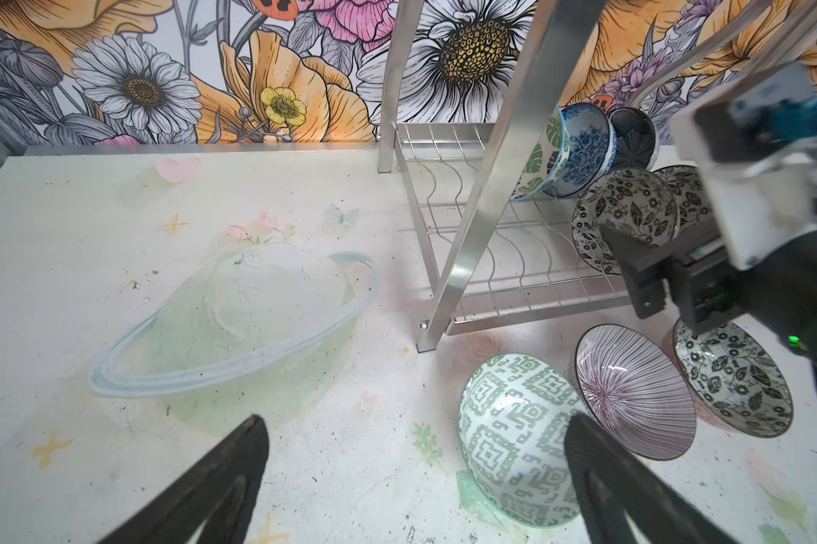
Seen from the wrist camera, the green-patterned bowl at (519, 402) is offset from the fingertips by 10 centimeters right.
The approach-axis offset between the TCP and the green-patterned bowl at (519, 402) is 15 centimeters.
